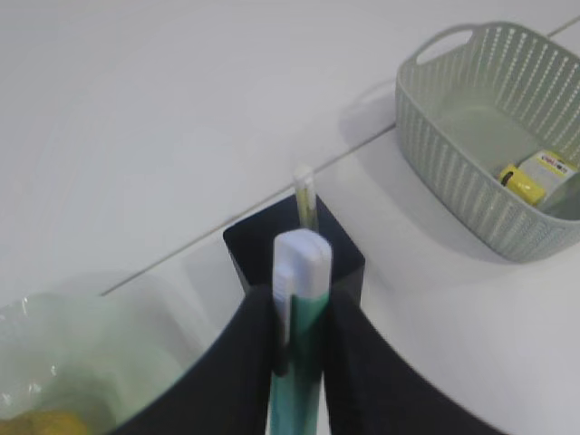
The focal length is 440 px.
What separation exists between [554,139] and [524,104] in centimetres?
4.6

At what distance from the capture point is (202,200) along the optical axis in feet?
1.504

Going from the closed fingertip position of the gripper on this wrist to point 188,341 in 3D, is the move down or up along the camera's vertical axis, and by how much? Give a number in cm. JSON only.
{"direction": "down", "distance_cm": 8.5}

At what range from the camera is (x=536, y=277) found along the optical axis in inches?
15.08

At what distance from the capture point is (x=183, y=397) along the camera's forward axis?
2.78 inches

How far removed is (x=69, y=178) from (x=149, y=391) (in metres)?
0.262

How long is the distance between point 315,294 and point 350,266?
0.635ft

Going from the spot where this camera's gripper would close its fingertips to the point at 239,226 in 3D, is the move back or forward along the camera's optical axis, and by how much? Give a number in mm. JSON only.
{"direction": "forward", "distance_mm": 194}

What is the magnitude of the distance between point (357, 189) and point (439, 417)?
0.392m

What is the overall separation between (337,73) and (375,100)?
0.212ft

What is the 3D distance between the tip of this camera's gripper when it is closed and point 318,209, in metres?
0.199

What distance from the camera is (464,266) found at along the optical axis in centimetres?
39.5

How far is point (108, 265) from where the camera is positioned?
424 mm

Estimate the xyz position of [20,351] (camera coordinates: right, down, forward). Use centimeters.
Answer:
(-21.2, 11.7, 35.3)

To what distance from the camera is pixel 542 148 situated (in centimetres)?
45.8

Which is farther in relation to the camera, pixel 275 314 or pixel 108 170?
pixel 108 170

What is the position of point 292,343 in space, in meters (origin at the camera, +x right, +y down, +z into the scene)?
(0.000, 0.033, 0.106)

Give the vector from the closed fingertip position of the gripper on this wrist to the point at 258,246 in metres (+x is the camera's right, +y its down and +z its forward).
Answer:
(-0.024, -0.002, 0.185)

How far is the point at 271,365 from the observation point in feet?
0.351

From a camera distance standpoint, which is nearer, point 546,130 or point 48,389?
point 48,389

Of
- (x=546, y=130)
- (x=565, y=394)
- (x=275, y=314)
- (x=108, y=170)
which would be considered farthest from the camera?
(x=108, y=170)

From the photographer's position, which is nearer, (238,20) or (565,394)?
(565,394)

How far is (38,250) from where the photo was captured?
0.441 m

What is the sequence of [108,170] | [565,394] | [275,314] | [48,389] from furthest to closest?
[108,170]
[48,389]
[565,394]
[275,314]

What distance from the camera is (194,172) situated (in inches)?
18.92

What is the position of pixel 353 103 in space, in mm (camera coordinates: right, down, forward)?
(74, -115, 520)

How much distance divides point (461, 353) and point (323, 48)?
0.400 meters
